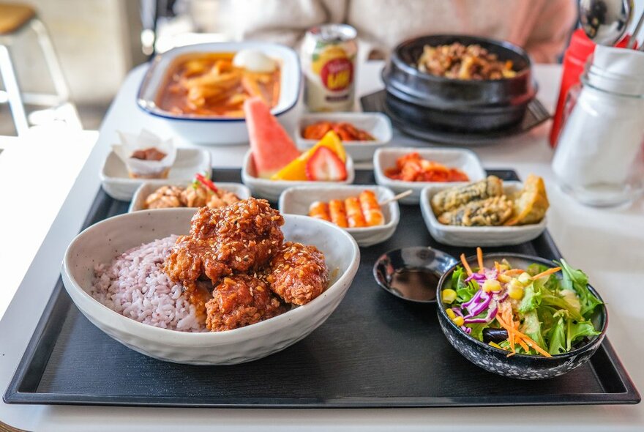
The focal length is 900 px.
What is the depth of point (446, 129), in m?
0.90
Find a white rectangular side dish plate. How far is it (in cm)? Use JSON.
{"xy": [154, 187], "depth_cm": 77.9}
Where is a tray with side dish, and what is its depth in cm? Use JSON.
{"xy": [311, 367], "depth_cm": 61.8}
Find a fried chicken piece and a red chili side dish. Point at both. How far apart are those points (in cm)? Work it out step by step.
Fried chicken piece: at (226, 241), depth: about 61.1 cm
Red chili side dish: at (424, 170), depth: about 83.0 cm
Difference in the image plane: about 16.9 cm
Depth difference = 83.0 - 61.1 = 21.9 cm
Straight-line distance = sqrt(difference in the image plane^2 + depth difference^2) = sqrt(16.9^2 + 21.9^2) = 27.7 cm
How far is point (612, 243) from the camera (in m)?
0.77
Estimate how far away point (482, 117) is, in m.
0.88
